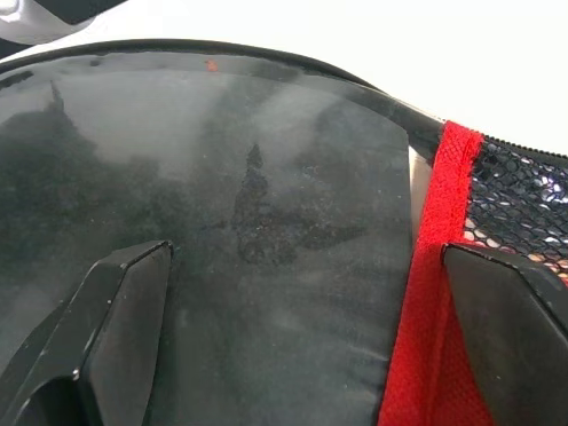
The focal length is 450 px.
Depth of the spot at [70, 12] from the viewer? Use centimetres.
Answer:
10.3 centimetres
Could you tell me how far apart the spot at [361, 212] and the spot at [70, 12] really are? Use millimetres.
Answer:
86 millimetres
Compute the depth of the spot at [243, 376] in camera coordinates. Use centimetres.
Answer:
9.3 centimetres
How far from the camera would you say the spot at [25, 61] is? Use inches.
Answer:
5.9 inches
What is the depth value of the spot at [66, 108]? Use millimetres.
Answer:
145 millimetres
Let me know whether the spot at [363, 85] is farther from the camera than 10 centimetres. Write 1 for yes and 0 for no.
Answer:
1
